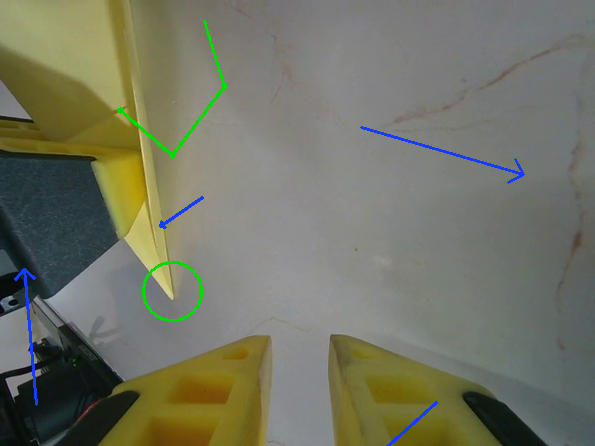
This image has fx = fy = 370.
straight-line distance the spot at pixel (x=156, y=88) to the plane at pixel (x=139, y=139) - 2.6 cm.
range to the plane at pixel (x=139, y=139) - 16.9 cm.
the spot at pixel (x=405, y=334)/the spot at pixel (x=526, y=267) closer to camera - The spot at pixel (x=526, y=267).
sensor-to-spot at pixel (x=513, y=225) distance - 7.6 cm.
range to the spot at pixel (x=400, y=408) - 6.0 cm.
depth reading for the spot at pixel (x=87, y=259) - 14.4 cm.
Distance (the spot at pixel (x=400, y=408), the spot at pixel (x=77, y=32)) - 17.7 cm.
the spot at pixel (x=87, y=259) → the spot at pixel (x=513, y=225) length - 14.6 cm.
